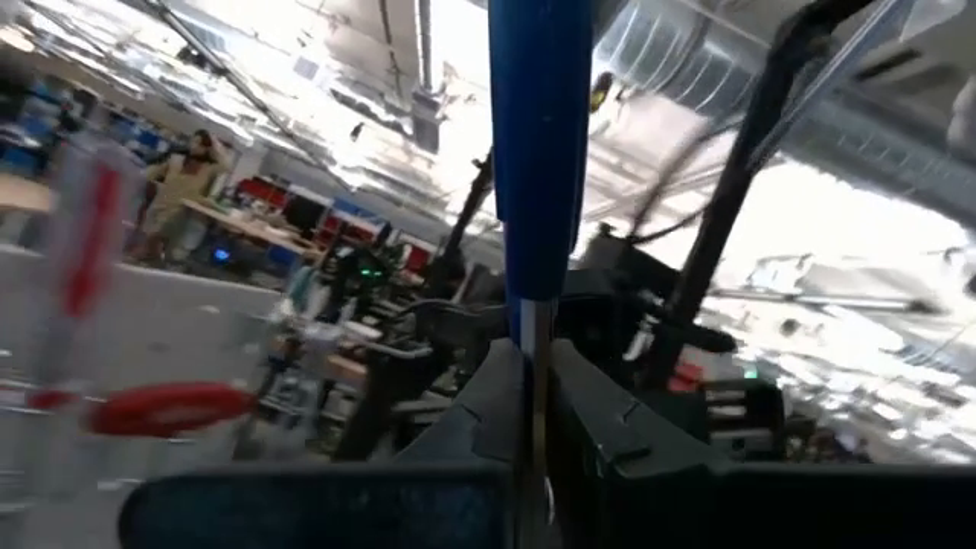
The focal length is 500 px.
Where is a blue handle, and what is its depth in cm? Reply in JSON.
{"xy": [540, 29], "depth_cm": 6.2}
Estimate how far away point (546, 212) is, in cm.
7.4
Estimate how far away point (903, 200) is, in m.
2.810
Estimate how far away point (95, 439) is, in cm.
21.8
